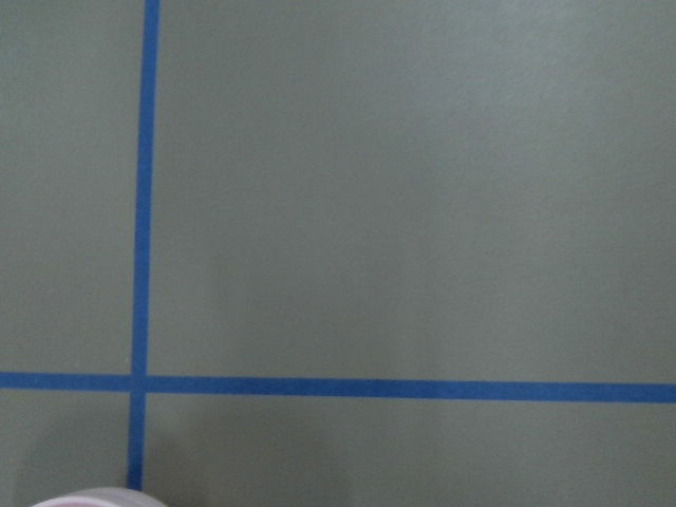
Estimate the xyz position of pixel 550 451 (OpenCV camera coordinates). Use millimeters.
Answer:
(115, 108, 263)

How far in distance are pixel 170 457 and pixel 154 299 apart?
0.09 metres

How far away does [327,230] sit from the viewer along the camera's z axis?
0.29m

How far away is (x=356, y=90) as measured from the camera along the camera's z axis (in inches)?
11.40

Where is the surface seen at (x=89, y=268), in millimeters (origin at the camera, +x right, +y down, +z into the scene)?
(-155, 11, 304)

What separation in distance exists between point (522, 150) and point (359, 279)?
0.12 m

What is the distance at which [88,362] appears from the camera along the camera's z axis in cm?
29.9

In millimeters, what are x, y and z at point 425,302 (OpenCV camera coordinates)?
(49, 29, 276)

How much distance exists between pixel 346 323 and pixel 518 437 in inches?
4.40

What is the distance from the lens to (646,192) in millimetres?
265

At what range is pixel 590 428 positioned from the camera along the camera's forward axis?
0.26 m

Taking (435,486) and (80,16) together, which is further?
(80,16)

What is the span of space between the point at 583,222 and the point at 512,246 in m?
0.04

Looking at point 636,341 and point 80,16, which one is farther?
point 80,16

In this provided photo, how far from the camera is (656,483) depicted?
0.836 ft

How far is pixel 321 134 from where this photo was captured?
290 millimetres

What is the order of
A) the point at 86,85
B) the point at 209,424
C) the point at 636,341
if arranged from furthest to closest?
the point at 86,85 > the point at 209,424 > the point at 636,341

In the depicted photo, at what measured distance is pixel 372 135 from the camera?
287 millimetres

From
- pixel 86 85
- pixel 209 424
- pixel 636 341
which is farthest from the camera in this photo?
pixel 86 85

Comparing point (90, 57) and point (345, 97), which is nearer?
point (345, 97)

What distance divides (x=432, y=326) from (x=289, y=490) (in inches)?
4.89

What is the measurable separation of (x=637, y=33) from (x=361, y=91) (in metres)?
0.16

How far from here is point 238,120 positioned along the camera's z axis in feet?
0.98
